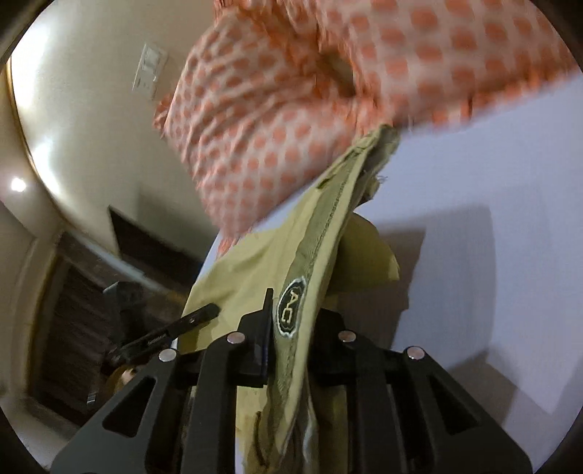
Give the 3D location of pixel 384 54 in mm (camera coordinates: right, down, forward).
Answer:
(102, -199, 167)

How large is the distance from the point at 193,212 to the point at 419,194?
2.949 feet

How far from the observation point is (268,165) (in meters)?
0.364

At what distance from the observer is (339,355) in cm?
7.4

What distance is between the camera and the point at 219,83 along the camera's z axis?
32.5cm

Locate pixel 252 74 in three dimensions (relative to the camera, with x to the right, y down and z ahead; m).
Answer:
(-0.066, -0.283, 0.310)

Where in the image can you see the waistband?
(321, 233)

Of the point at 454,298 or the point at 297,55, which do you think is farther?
the point at 297,55

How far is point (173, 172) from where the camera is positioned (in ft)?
2.351

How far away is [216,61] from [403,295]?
1.461 ft

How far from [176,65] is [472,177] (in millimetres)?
608

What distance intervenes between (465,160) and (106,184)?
4.566 feet

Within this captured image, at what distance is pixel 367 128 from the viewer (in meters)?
0.272

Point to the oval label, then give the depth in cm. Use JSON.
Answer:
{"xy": [290, 312], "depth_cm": 8.4}

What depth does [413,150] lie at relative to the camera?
0.678 feet

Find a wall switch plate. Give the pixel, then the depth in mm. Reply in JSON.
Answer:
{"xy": [149, 71], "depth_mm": 377}

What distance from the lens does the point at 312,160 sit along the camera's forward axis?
12.76 inches

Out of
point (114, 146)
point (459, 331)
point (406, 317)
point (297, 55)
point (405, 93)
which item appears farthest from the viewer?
point (114, 146)

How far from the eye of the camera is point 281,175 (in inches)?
14.13

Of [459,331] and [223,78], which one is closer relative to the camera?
[459,331]
